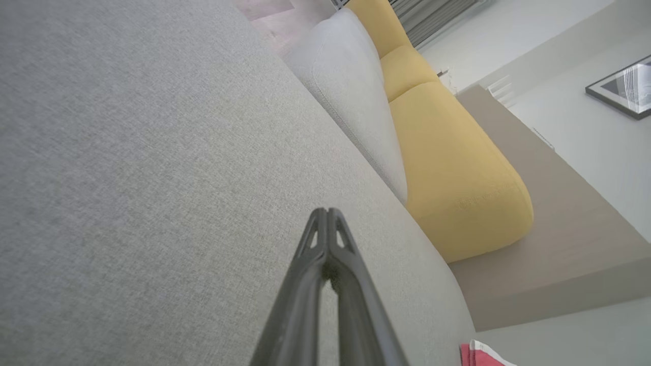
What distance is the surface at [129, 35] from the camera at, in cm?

18.5 centimeters

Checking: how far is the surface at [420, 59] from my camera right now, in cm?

200.8 centimeters

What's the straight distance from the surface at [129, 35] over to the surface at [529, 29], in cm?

265.4 centimeters

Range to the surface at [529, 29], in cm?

183.4 centimeters

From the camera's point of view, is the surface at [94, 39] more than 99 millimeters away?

Yes

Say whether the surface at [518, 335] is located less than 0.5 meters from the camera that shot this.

No

